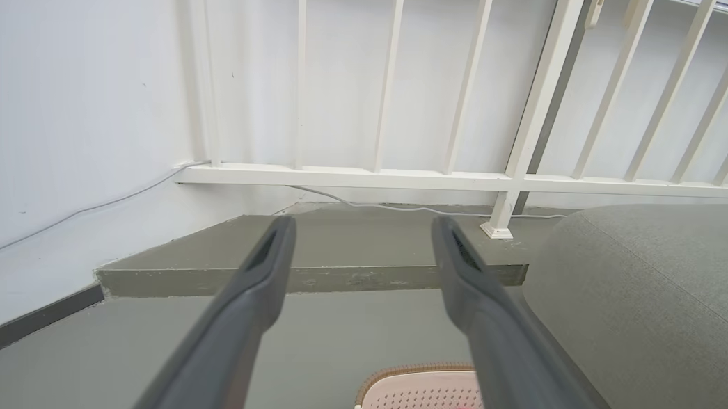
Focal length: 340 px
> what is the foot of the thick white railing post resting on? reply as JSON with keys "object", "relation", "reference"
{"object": "railing post", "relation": "on", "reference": "raised grey step"}
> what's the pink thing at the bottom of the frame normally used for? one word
Storage
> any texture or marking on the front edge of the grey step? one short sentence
The paint is chipped and scuffed along the edge.
> Under 60 cm from the camera, the white-painted railing @ (394, 175)?
no
> Estimate how far from the lens the raised concrete step @ (352, 242) is. Use cm.
90.7 cm
